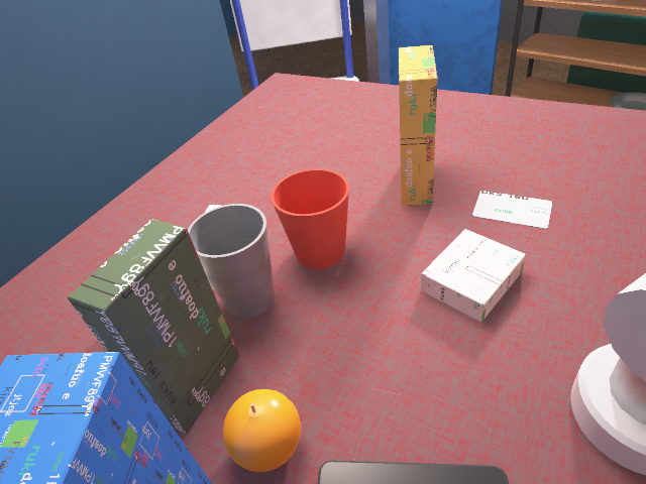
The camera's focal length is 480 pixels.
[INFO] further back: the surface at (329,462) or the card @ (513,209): card @ (513,209)
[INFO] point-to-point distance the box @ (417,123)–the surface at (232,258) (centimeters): 26.1
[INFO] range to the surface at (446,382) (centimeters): 42.5
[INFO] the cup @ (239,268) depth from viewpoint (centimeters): 44.9
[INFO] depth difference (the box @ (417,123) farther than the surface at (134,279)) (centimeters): 21.3
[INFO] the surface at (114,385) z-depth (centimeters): 21.6
